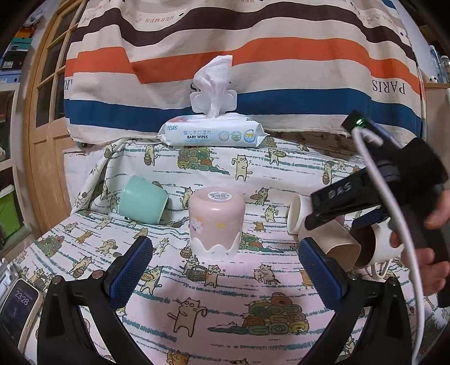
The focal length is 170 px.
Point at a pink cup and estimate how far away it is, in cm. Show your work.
Pixel: (215, 225)
Endpoints: (189, 221), (242, 225)
Span in the image = √((242 − 189)² + (225 − 221)²) = 53 px
Physical span ≈ 7.5 cm
Distance = focal length × physical span ÷ span in the image = 170 × 7.5 ÷ 53 = 24.1 cm
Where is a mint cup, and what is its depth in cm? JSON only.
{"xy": [142, 201], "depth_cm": 31.1}
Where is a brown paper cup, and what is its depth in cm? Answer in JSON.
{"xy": [334, 244], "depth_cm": 18.5}
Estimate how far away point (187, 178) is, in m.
0.37
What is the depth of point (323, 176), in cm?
33.7
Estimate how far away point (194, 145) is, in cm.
34.4
